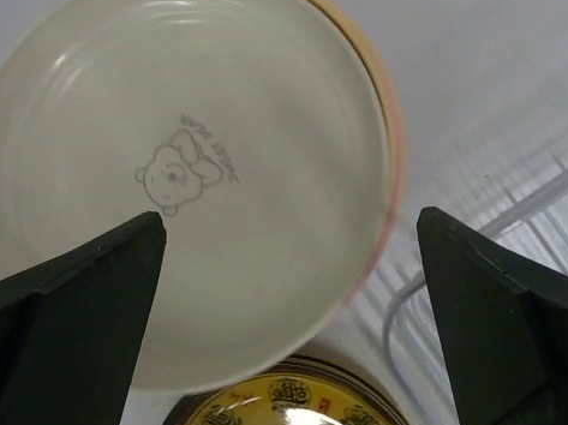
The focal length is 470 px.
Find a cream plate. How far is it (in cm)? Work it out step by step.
Pixel: (101, 107)
Opposite edges: (21, 43), (358, 286)
Size in the image = √((358 − 21)² + (286 − 43)²) = 415 px
Real size ≈ 20.5 cm
Depth = focal length × real size / size in the image = 470 × 20.5 / 415 = 23.2 cm
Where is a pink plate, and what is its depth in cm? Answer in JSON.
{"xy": [394, 149], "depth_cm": 22.7}
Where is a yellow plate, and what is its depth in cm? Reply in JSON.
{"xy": [281, 417], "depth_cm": 24.2}
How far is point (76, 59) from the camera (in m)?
0.25
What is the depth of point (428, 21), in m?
0.26
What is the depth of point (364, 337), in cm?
25.0
